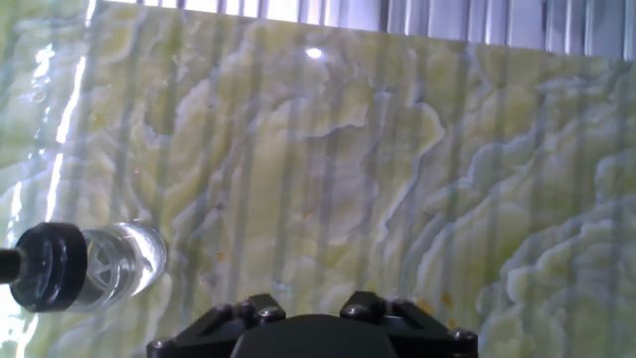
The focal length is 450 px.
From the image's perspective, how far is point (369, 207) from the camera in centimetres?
43.5

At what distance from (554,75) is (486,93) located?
0.070 metres

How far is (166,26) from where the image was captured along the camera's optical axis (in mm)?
443

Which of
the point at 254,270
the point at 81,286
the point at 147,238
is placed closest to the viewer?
the point at 81,286

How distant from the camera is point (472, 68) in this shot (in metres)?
0.446

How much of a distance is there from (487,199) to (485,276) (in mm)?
74

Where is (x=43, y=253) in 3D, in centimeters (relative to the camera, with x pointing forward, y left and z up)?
(30.6, 18.8, -5.3)

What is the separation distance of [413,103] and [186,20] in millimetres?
239

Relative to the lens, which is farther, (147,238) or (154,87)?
(154,87)

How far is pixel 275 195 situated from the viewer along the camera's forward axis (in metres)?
0.435

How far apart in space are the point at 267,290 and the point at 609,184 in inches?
13.71

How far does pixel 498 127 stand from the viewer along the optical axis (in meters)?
0.443

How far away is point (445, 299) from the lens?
0.431 m

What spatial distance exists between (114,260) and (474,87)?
0.358m

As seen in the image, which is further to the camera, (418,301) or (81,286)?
(418,301)

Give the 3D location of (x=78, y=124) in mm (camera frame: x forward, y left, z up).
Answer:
(435, 234, 48)

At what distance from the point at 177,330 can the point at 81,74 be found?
26.3 centimetres

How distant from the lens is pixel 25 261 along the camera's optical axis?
301 millimetres

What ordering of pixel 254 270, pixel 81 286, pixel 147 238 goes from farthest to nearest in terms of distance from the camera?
1. pixel 254 270
2. pixel 147 238
3. pixel 81 286

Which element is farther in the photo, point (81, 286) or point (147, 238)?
point (147, 238)

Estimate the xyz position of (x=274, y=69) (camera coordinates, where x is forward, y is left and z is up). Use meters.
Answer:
(0.442, 0.045, 0.104)

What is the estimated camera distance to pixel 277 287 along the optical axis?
16.89 inches

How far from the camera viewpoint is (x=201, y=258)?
0.430 metres
